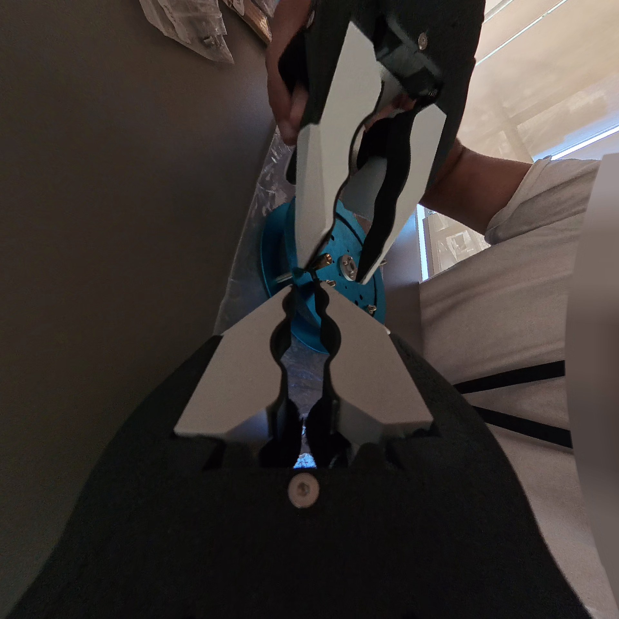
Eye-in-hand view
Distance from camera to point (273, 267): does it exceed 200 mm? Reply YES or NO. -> NO.
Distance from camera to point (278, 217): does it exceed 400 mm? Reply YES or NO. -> NO.
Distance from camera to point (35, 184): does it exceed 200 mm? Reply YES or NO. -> NO.
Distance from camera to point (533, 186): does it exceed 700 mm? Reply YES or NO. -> NO.
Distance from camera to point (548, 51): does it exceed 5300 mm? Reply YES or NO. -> NO.
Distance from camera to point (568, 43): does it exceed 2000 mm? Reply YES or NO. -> YES.
